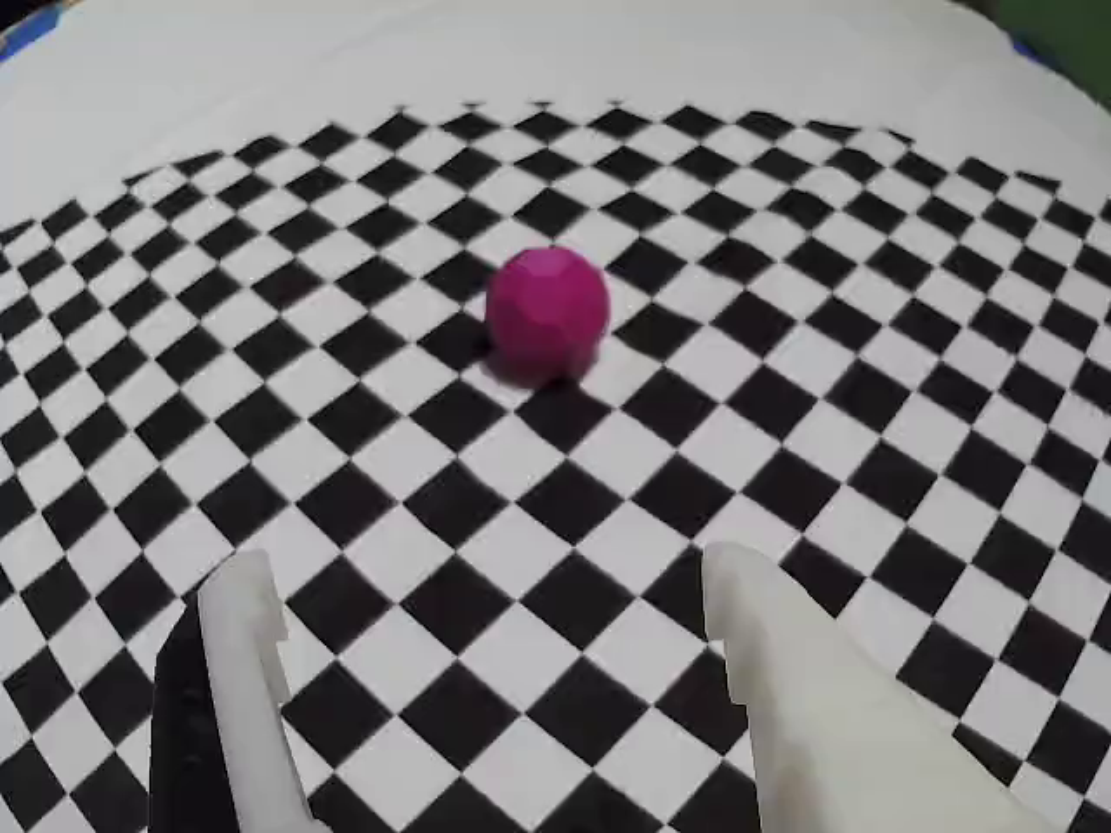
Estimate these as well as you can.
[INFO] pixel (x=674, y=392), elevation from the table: 0.0 in
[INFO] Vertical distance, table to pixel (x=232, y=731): 4.3 in
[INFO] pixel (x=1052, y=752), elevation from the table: 0.0 in
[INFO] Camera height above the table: 7.6 in
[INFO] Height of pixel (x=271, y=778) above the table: 4.4 in
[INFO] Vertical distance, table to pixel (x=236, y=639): 3.9 in
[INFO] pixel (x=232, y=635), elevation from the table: 3.9 in
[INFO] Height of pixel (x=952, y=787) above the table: 4.8 in
